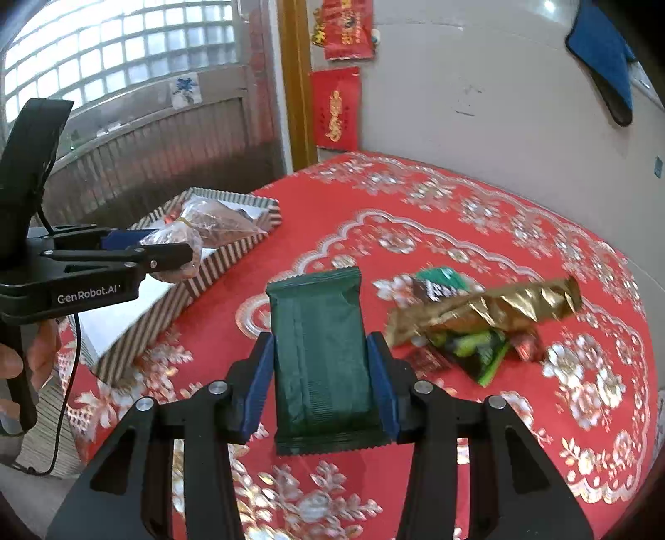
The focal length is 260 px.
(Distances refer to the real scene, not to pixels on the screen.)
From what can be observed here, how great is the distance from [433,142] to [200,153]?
587 mm

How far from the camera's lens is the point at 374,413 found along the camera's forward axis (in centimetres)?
9.6

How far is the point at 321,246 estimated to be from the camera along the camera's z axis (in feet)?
1.087

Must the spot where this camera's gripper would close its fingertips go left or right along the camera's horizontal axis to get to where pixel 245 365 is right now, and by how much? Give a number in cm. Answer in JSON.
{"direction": "left", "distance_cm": 2.8}

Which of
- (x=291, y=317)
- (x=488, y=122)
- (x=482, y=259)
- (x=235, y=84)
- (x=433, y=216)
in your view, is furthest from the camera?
(x=235, y=84)

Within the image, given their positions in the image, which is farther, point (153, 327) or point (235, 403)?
point (153, 327)

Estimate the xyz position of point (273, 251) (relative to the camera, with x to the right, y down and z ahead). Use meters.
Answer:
(-0.059, -0.026, 0.327)

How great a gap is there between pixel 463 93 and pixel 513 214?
0.998 feet

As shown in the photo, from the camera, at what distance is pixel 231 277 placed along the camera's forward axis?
29.7 cm

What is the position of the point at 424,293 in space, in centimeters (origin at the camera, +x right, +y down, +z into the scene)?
(9.7, 1.9, 22.0)

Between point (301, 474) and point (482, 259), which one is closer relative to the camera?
point (301, 474)

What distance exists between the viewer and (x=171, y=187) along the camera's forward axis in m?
0.528

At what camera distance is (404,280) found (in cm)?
27.5

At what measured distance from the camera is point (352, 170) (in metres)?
0.539

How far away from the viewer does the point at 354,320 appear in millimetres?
121

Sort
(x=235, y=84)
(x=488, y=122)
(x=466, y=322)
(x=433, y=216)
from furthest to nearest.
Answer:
(x=235, y=84), (x=488, y=122), (x=433, y=216), (x=466, y=322)

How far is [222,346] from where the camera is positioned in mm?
224

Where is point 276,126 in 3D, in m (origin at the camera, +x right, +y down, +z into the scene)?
(-0.130, -0.445, 0.683)

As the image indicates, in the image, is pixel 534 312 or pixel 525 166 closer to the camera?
pixel 534 312

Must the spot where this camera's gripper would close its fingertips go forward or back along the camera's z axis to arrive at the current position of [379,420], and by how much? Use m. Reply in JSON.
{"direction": "back", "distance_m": 0.035}

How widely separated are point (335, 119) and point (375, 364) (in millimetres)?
743

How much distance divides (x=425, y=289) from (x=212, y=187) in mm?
612

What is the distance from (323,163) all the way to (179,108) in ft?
1.258

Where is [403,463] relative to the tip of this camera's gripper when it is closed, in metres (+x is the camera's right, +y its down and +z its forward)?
(0.059, 0.101, 0.009)

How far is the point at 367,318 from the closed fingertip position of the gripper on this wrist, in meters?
0.120

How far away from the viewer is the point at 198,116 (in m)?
0.493

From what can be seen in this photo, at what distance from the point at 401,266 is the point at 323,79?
25.69 inches
